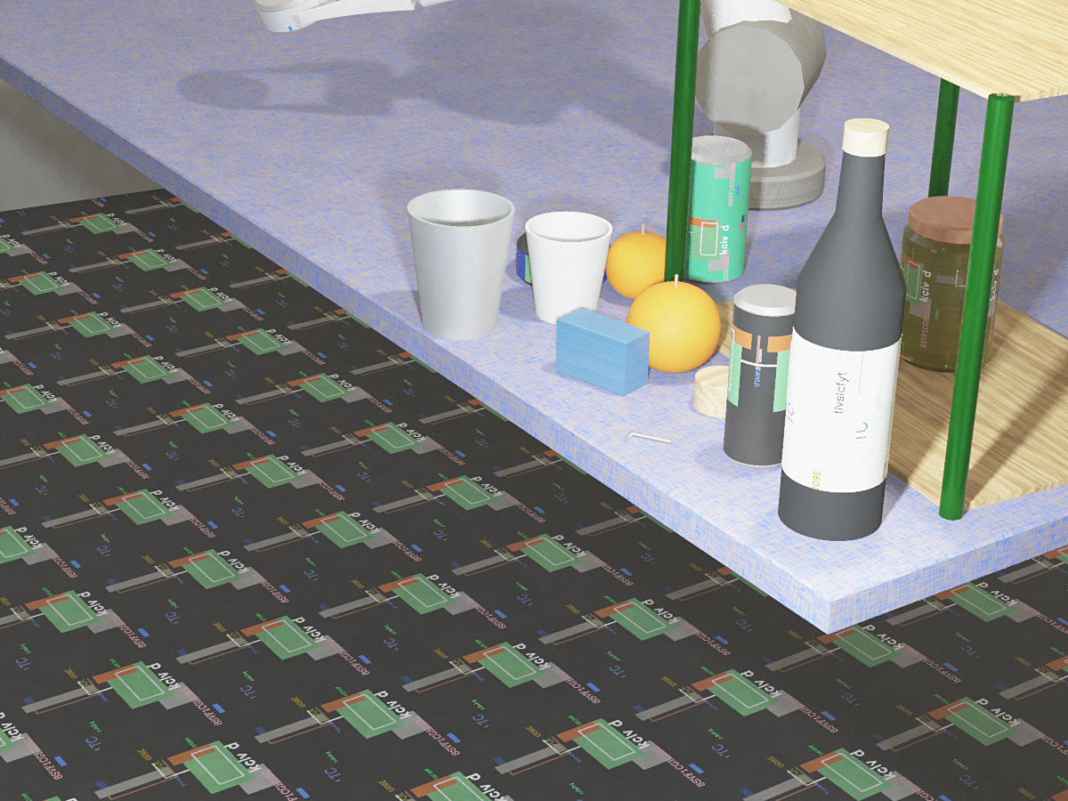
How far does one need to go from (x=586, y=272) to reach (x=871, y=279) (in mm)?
431

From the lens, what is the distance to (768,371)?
1686 millimetres

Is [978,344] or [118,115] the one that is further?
[118,115]

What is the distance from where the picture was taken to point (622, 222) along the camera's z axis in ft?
7.165

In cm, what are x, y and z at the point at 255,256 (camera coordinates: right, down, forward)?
(-52.1, -26.9, 423.5)

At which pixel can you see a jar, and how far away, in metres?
[940, 281], 1.841 metres

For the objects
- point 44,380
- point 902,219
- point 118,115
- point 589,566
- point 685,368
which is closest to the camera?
point 685,368

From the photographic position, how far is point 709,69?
2.185 meters

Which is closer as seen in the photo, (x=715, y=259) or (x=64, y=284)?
(x=715, y=259)

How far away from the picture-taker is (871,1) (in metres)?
1.734

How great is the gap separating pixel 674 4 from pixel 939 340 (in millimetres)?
1125

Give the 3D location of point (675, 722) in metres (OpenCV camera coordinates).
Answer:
(0.180, 0.409, 2.875)

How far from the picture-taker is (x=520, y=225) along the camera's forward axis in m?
2.170

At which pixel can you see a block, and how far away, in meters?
(602, 351), 1.833 meters

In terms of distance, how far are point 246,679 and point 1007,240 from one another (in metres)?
1.242

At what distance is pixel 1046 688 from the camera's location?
2.970 m

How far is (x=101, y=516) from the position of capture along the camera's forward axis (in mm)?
3318

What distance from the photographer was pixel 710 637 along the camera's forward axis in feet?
10.042

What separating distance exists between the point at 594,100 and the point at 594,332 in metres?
0.743
